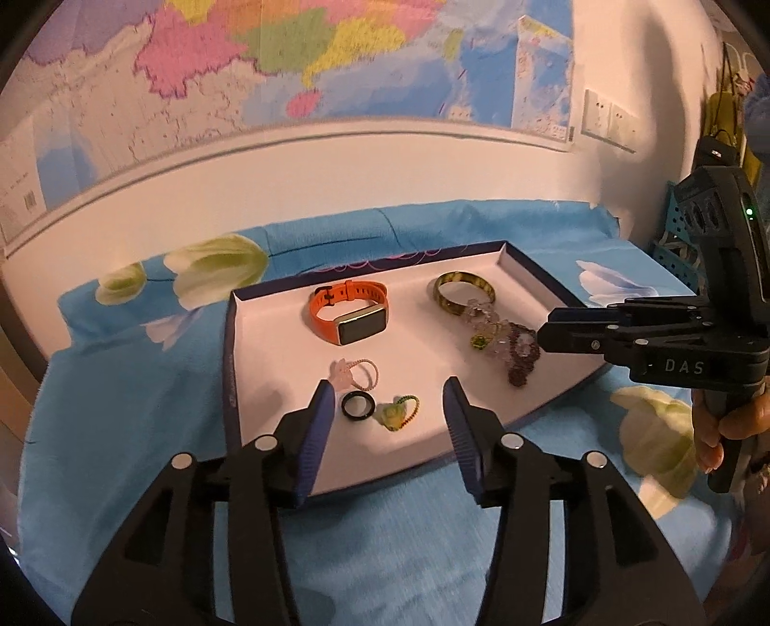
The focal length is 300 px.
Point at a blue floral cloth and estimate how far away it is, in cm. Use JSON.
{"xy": [150, 372], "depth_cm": 19.2}
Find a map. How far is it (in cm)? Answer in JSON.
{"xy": [493, 70], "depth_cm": 27.0}
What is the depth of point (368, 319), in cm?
22.8
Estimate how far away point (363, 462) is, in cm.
16.0
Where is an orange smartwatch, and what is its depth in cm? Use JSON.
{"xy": [365, 322], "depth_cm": 22.8}
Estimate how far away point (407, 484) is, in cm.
15.0
